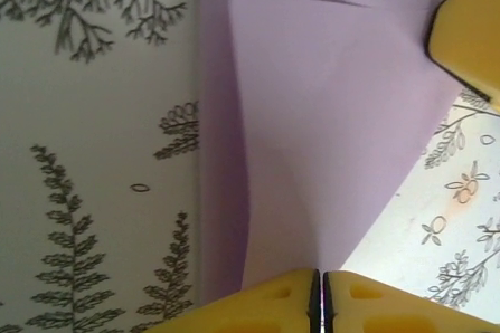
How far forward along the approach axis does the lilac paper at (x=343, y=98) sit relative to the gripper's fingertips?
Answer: 2.7 centimeters along the approach axis.
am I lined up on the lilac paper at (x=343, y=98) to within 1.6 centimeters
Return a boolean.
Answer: False
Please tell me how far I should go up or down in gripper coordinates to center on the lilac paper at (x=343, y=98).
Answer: Shift 3.4 centimeters up.
